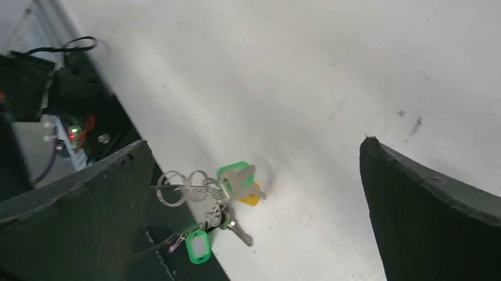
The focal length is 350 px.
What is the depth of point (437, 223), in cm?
8.4
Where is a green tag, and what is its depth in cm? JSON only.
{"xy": [198, 250], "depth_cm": 36.9}
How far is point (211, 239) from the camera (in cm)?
37.3
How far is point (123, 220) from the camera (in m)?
0.115
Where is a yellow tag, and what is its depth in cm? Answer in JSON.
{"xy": [251, 201], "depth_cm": 34.9}
